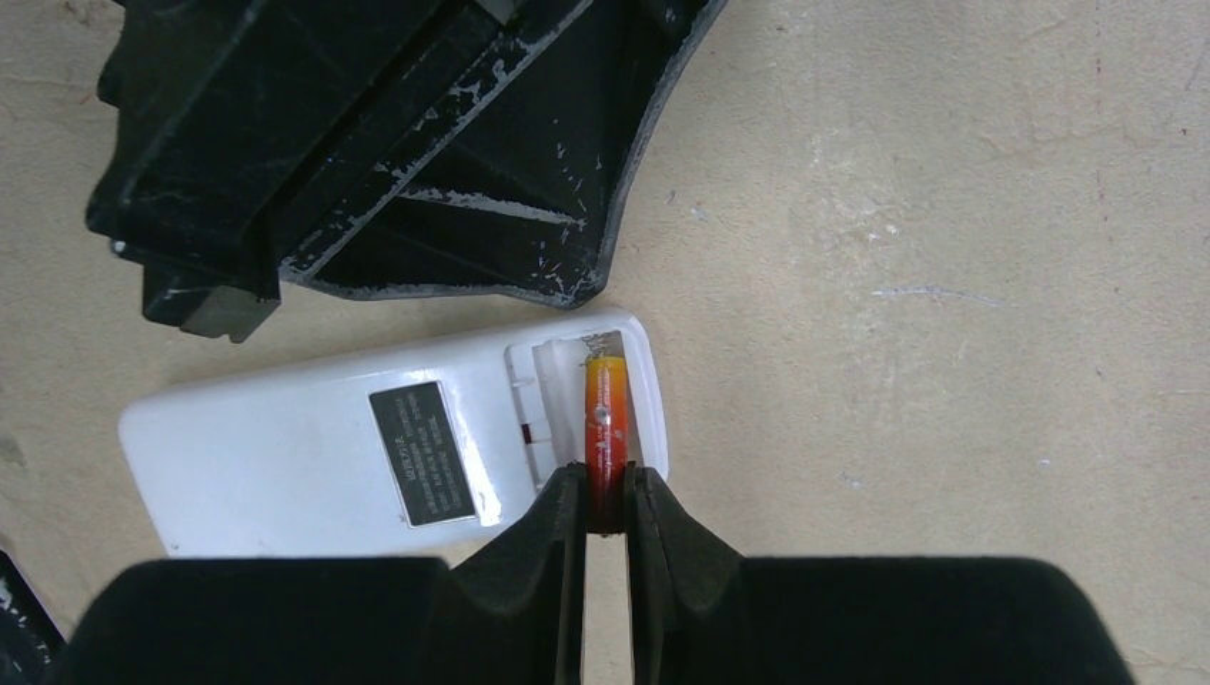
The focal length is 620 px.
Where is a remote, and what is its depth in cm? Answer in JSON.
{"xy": [314, 457], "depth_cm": 15.2}
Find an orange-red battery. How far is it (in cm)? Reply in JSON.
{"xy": [605, 414], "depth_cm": 14.6}
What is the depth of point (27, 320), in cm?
15.7
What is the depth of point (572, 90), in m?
0.093
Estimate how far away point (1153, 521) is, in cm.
19.1
